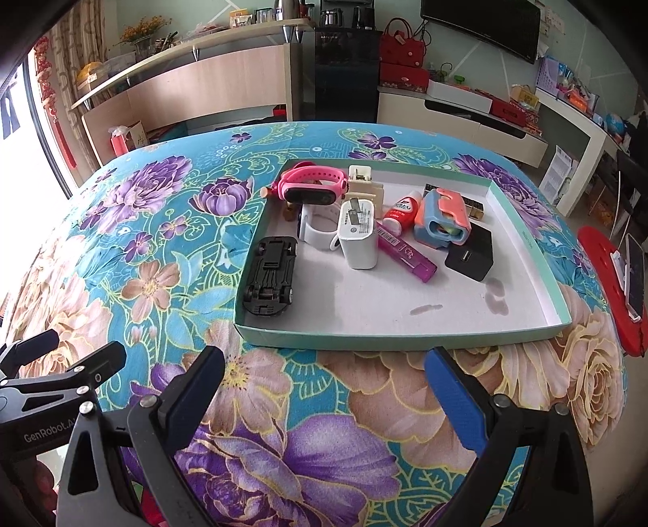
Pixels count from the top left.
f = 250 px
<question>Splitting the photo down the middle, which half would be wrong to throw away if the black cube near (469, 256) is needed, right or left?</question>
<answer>Right</answer>
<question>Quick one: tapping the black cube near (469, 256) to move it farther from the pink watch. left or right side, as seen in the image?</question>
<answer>Left</answer>
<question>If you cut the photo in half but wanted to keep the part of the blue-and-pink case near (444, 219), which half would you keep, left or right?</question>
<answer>Right</answer>
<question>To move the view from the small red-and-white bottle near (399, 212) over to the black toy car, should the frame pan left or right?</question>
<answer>Left</answer>
